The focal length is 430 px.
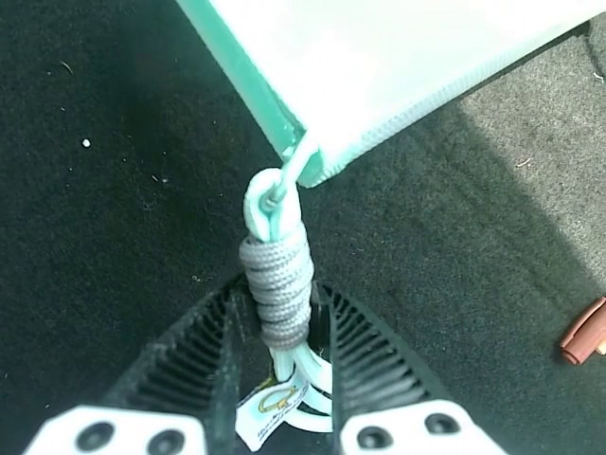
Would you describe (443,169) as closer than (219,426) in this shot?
No

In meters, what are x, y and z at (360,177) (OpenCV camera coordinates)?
(0.024, -0.026, 0.224)

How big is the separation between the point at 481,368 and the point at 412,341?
0.04 meters

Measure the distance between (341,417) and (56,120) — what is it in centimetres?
19.6

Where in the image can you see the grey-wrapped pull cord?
(276,275)

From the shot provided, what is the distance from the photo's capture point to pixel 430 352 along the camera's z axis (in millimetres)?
231

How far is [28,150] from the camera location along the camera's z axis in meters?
0.20

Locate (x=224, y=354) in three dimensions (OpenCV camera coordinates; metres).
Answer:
(-0.021, 0.030, 0.101)

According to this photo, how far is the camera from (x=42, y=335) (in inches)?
7.94

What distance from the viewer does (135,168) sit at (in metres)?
0.21

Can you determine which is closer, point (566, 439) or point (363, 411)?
point (363, 411)

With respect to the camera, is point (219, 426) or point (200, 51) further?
point (200, 51)

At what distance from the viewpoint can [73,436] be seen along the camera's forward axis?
0.07m

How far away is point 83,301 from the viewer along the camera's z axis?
0.20m

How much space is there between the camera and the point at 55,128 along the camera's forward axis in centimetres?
20.2

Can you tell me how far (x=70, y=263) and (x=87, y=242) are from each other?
13mm

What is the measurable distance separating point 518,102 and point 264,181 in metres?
0.18

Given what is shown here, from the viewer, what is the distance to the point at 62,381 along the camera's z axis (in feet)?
0.67
